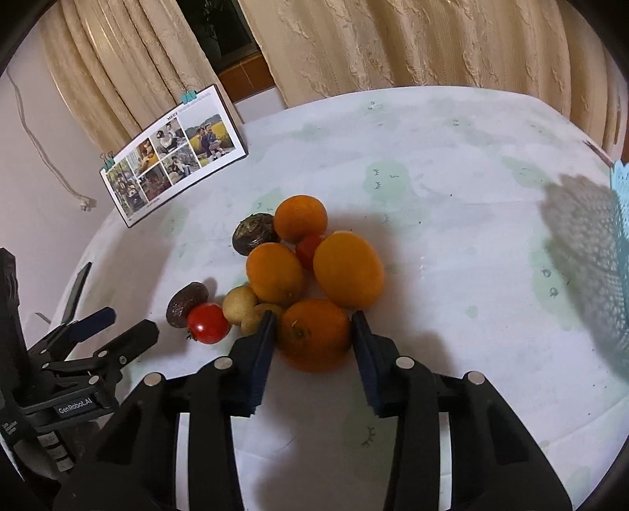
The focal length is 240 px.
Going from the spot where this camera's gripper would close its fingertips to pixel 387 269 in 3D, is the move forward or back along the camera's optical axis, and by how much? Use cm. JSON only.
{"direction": "forward", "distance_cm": 1.9}

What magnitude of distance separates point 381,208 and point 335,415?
0.151 m

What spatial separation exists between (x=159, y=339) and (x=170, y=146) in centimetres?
33.0

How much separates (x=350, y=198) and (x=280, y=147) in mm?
189

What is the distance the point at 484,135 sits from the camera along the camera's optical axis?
0.673 feet

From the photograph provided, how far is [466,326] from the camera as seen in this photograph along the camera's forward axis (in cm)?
10.7

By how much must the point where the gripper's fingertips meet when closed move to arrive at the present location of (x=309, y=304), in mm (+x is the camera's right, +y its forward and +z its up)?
(-2, -14, 14)

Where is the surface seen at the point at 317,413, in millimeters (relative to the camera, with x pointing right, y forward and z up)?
(3, 108, -82)

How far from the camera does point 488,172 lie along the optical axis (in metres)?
0.168

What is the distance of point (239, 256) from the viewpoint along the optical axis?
207mm

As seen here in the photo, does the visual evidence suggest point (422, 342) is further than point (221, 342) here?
No

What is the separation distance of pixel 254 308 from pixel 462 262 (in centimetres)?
13.4

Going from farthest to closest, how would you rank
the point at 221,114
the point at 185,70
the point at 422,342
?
the point at 185,70 → the point at 221,114 → the point at 422,342

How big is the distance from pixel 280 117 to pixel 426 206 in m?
0.341

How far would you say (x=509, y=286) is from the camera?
0.108 m

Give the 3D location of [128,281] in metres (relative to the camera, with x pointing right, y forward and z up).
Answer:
(-0.251, 0.261, -0.033)

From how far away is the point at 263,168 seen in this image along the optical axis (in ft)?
1.004

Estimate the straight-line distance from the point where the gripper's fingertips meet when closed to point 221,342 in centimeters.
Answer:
7.5

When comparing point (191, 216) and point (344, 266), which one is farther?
point (191, 216)

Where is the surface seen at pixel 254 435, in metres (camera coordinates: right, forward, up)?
(-0.032, 0.107, -0.102)

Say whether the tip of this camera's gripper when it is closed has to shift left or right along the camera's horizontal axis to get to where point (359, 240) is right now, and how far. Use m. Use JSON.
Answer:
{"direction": "right", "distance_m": 0.024}

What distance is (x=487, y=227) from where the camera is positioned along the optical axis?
138 mm

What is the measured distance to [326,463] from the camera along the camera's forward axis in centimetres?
8.8

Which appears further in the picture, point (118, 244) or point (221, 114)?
point (118, 244)

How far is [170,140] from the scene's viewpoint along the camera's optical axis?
1.085 feet

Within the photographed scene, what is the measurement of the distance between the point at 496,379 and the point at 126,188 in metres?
0.565

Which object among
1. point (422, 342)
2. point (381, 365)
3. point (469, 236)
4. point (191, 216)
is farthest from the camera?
point (191, 216)
